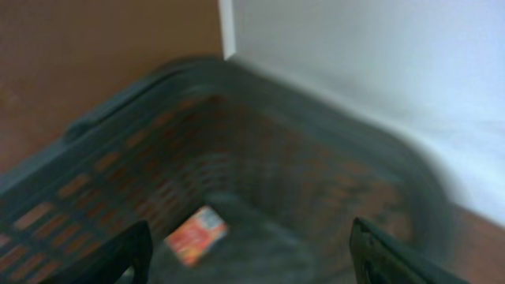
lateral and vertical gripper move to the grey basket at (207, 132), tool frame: Left 5.9 cm, down 6.5 cm.
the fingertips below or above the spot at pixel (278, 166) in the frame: Below.
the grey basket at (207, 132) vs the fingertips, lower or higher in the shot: Higher.
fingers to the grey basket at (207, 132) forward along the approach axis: 23.7 cm.
